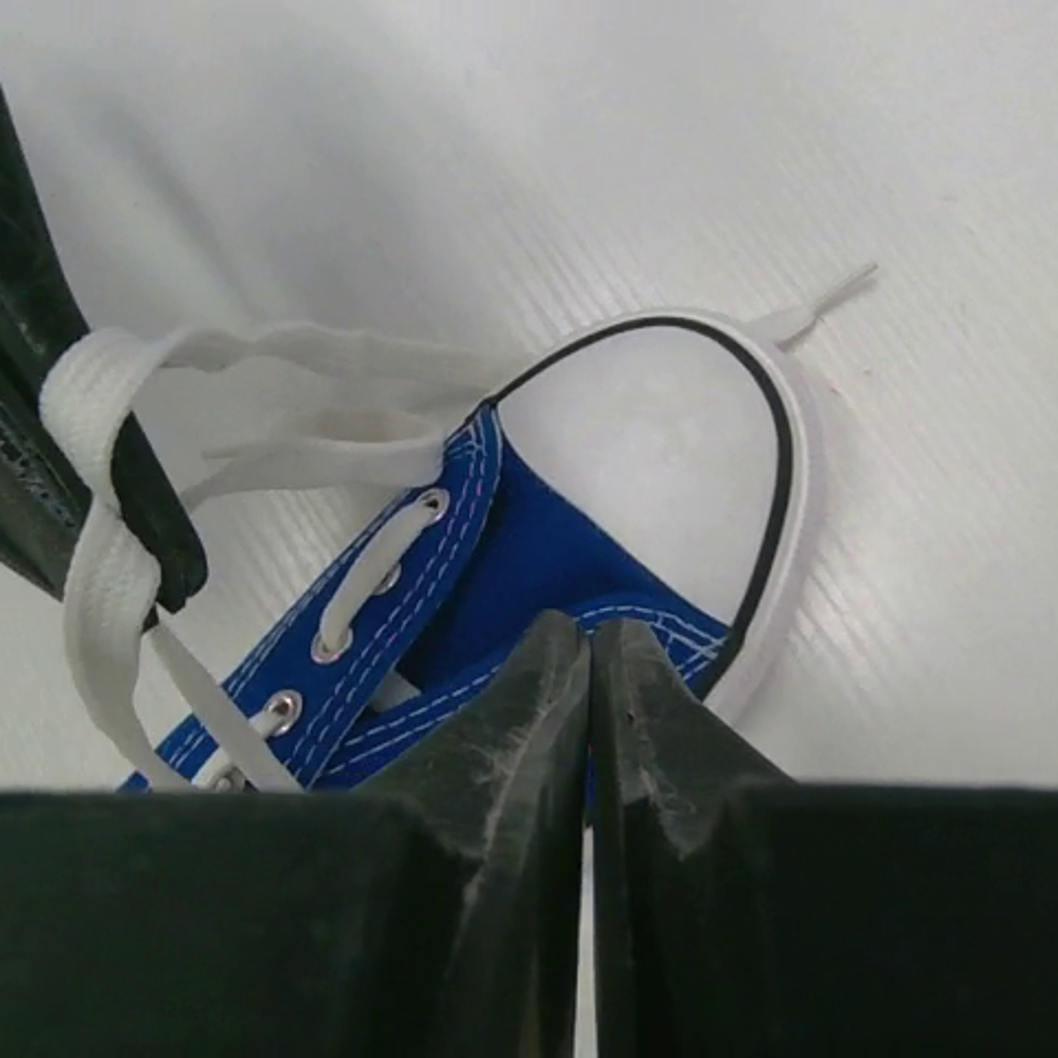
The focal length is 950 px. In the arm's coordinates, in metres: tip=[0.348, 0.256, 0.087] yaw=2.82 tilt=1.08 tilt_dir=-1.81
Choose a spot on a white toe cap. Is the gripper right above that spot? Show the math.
White toe cap: pixel (671, 430)
Going straight down, the gripper lands at: (646, 665)
Offset right in the picture ≈ 0.006 m
Offset up in the picture ≈ 0.057 m
Picture right, in the arm's axes = (cos(yaw), sin(yaw)) = (cos(2.82), sin(2.82)) = (-0.949, 0.316)
Picture up, in the arm's axes = (-sin(yaw), cos(yaw)) = (-0.316, -0.949)
Move = offset right × picture right + offset up × picture up = 0.006 × (-0.949, 0.316) + 0.057 × (-0.316, -0.949) = (-0.024, -0.052) m
Goal = tip + move = (0.348, 0.256) + (-0.024, -0.052) = (0.324, 0.204) m
Distance to move = √((-0.024)² + (-0.052)²) = 0.057 m
Lined up (within 0.02 m)? 0.057 ≥ 0.02, so no
